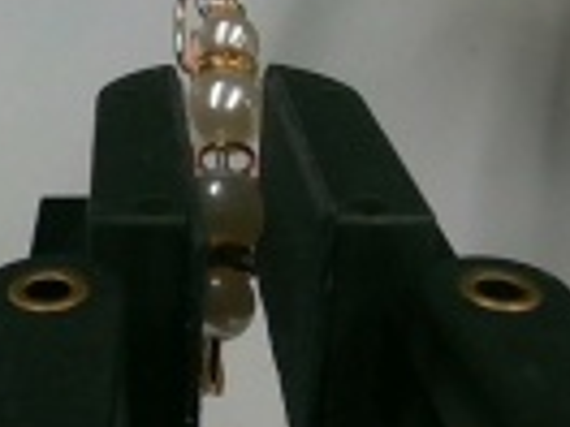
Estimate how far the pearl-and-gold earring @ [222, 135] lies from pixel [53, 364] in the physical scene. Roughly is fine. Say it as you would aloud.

thirty-nine millimetres

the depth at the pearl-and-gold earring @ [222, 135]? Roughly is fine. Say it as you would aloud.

one hundred millimetres

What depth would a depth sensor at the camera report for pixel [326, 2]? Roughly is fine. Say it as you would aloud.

three hundred seven millimetres

